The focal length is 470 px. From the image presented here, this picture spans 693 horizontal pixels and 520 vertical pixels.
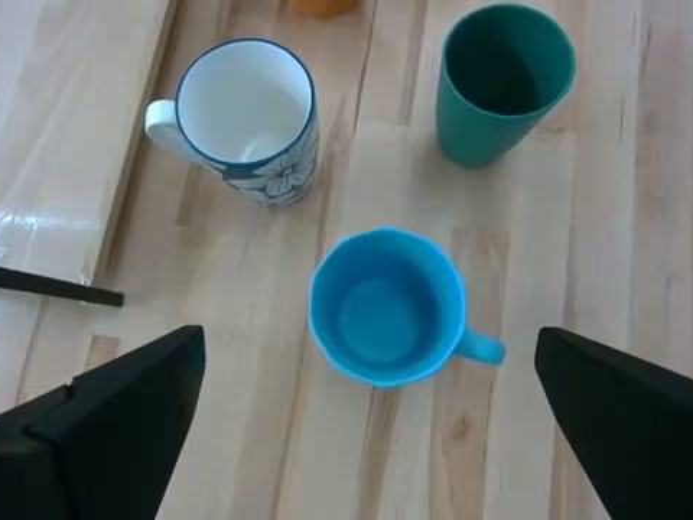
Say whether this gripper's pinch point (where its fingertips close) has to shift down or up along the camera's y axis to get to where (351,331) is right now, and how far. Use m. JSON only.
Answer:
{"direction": "down", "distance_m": 0.032}

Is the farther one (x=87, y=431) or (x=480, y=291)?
(x=480, y=291)

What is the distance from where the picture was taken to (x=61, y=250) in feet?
1.064

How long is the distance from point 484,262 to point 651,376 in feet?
0.935

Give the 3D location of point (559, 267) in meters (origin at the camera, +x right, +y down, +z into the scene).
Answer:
(0.160, 0.006, 0.356)

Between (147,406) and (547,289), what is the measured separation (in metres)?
0.330

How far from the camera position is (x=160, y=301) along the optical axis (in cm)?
36.0

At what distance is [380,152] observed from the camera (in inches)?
14.97

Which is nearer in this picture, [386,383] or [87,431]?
[87,431]

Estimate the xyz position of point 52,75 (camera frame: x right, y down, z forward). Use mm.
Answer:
(-229, -143, 354)

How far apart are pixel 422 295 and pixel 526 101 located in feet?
0.515

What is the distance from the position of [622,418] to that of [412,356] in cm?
24.5

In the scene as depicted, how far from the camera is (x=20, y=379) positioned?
13.76 inches

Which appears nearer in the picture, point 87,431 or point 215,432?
point 87,431

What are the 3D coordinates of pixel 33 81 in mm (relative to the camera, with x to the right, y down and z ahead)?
(-244, -139, 354)

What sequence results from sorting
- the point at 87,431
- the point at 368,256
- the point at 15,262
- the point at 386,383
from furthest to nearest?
1. the point at 15,262
2. the point at 368,256
3. the point at 386,383
4. the point at 87,431

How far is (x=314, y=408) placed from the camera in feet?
1.116

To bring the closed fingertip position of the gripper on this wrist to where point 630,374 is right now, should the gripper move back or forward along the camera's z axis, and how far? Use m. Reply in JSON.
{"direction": "back", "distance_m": 0.029}

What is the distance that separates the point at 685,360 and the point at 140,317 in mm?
404

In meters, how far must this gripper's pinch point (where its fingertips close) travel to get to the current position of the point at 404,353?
0.236

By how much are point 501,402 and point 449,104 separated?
0.685 ft

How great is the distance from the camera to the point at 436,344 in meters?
0.284

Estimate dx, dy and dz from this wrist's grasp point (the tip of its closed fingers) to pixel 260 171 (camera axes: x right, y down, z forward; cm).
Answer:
(-5.8, -7.3, 16.9)

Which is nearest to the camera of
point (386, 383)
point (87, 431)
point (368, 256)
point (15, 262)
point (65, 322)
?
point (87, 431)

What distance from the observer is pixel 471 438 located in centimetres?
33.3

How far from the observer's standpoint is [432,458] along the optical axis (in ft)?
1.084

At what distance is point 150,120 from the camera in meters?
0.286
